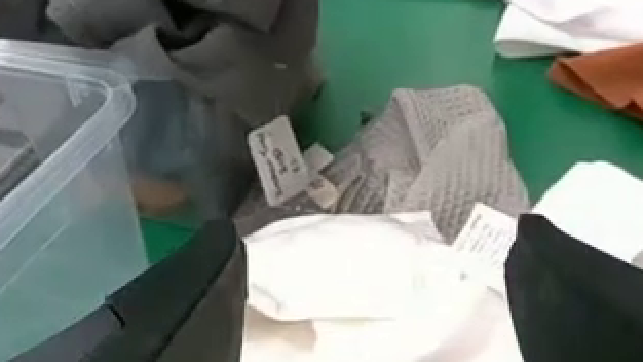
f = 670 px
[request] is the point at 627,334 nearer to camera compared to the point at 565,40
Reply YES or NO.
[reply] YES
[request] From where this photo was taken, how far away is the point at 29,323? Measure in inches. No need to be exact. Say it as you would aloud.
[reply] Twelve inches
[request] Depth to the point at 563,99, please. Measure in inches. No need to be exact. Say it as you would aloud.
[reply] Twenty-one inches
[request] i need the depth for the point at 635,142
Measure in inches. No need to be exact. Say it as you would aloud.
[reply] Twenty inches
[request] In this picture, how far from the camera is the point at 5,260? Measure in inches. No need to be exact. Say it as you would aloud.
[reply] Eleven inches
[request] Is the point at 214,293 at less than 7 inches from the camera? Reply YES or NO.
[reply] YES
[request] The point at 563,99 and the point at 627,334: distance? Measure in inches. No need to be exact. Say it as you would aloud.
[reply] Twenty inches
